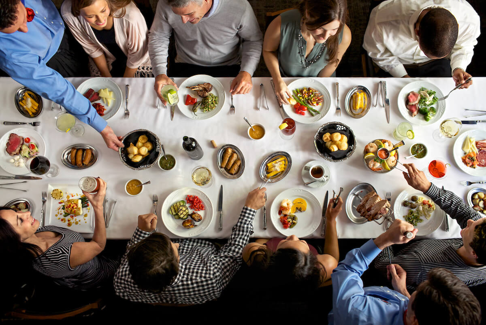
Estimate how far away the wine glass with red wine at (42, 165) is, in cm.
189.6
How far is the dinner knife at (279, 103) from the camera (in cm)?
211.5
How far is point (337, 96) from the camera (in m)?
2.121
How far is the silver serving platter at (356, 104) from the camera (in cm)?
210.5
